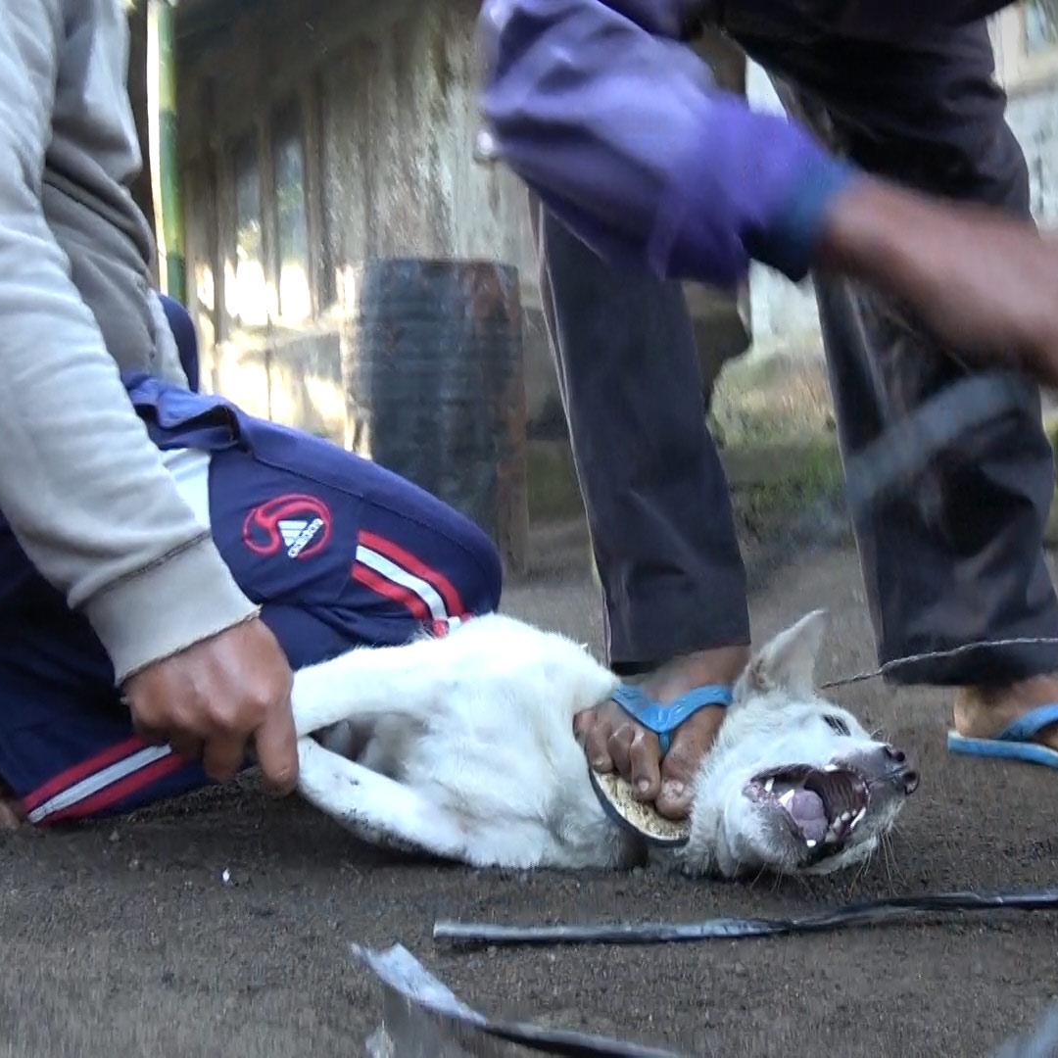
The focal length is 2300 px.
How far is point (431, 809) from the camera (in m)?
2.033
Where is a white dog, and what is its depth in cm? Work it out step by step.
Pixel: (532, 774)
Edge pixels: (300, 729), (909, 786)
Size in pixels = sqrt((909 - 300)**2 + (786 - 729)**2) = 612 px
True size ~ 54.4 cm
Distance = focal length * true size / size in pixels = 2300 * 54.4 / 612 = 204.4 cm
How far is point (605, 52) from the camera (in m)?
1.670
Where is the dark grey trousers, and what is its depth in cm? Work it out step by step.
Pixel: (876, 381)
Edge pixels: (745, 641), (864, 42)
Size in pixels = sqrt((864 - 745)**2 + (641 - 42)**2) = 611 px
True size ~ 60.9 cm
Distance = focal length * true size / size in pixels = 2300 * 60.9 / 611 = 229.2 cm
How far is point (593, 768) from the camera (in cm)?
206.4
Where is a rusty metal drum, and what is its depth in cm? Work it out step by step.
Pixel: (445, 386)
Edge pixels: (404, 259), (512, 571)
Size in pixels = sqrt((512 - 404)**2 + (571 - 259)**2) = 330 px
True size ~ 63.1 cm
Distance = focal length * true size / size in pixels = 2300 * 63.1 / 330 = 439.8 cm
